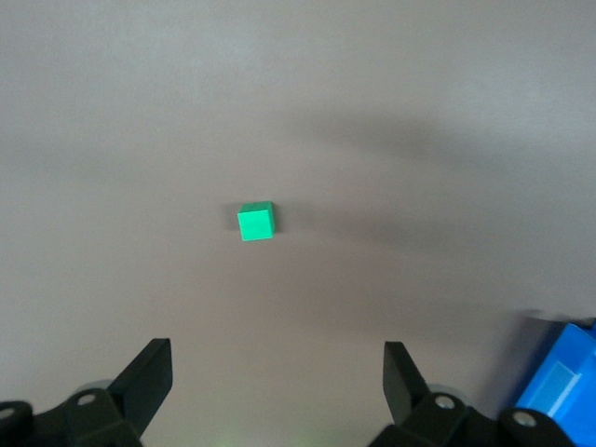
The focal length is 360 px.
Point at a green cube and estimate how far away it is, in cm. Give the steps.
Location: (255, 216)
Opposite edges: (254, 202), (258, 239)
Apparent size = sqrt((258 - 254)^2 + (239 - 202)^2) = 37 px
Real size: about 4.4 cm
Depth = focal length * real size / apparent size = 360 * 4.4 / 37 = 42.8 cm
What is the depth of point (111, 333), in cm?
51.3
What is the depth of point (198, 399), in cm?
55.0
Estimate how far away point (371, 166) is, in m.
0.417
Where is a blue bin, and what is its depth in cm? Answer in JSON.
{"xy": [562, 390], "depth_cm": 44.7}
